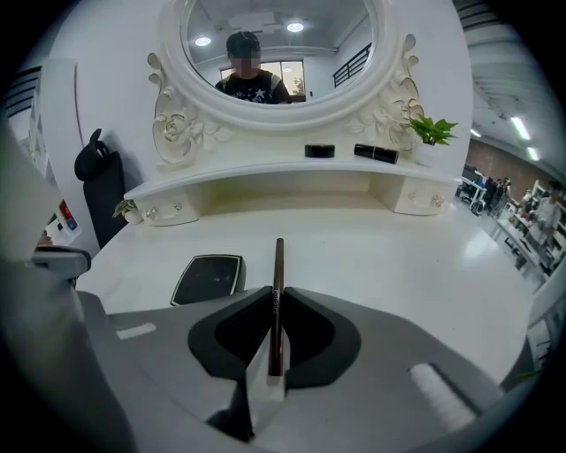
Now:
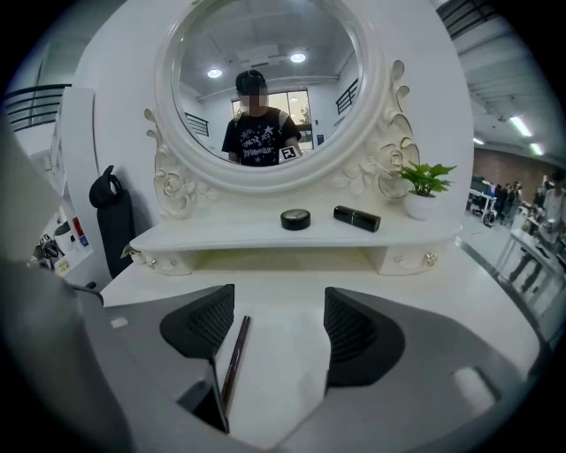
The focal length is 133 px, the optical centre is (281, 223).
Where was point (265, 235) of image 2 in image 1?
[288, 160]
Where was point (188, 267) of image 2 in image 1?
[195, 211]
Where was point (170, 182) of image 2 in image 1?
[174, 124]
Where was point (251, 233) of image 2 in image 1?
[273, 161]
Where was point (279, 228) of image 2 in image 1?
[302, 157]
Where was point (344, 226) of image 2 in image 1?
[365, 159]
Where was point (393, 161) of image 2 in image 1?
[402, 115]
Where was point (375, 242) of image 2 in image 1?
[397, 170]
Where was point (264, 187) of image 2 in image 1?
[282, 124]
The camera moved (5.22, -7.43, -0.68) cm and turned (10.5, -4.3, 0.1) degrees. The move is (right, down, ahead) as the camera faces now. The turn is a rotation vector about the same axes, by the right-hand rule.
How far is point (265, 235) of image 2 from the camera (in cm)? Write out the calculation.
Match in image 1: (288, 160)
Lens distortion: small
Without the rotation = (288, 160) rotated by (-10.5, 4.3, -0.1) degrees = (297, 187)
Disparity in y = 187 - 235 = -48 px
Pixels from centre = 187 - 223 = -36 px
Depth = (focal length * move down - pixels from centre * move ahead) / disparity = (133 * (-7.43) - (-36) * (-0.68)) / (-48) = (-988.19 - 24.48) / (-48) = -1012.67 / (-48) = 21.1 cm
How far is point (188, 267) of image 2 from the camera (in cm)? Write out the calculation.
Match in image 1: (195, 211)
Lens distortion: too large to triangulate
Depth ≈ 25.2 cm
